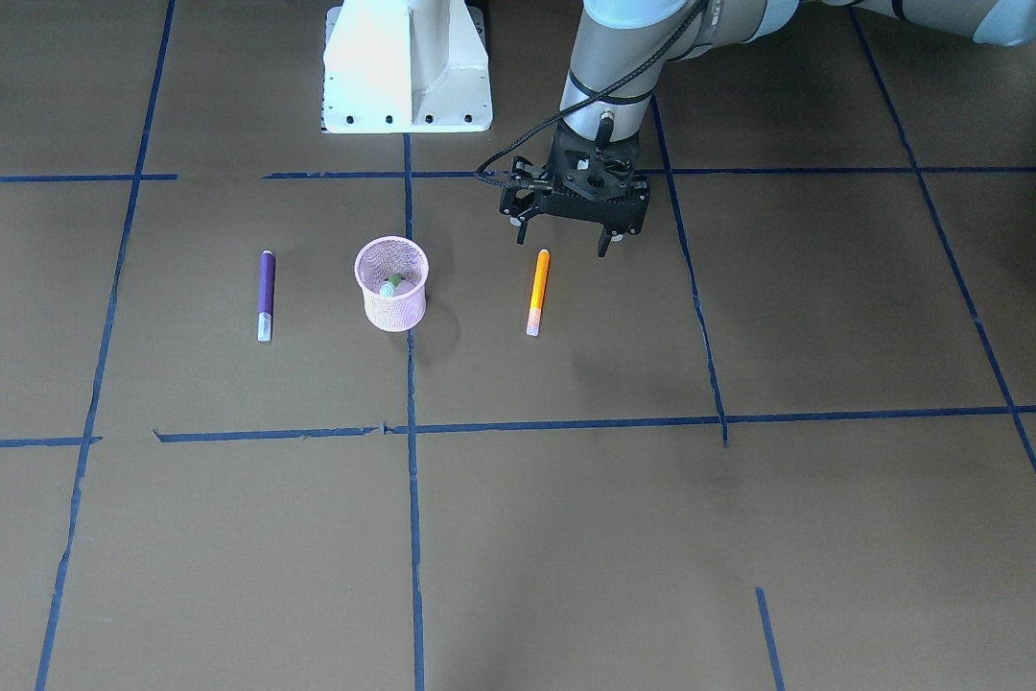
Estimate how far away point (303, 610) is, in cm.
74.7
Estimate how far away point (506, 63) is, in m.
1.095
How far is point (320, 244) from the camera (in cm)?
93.9
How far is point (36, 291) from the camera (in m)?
0.890
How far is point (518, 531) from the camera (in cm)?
78.8
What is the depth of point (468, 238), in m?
0.956
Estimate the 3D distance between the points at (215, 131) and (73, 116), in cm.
21.7
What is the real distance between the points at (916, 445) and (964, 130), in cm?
58.9
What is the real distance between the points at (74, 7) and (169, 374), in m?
0.716
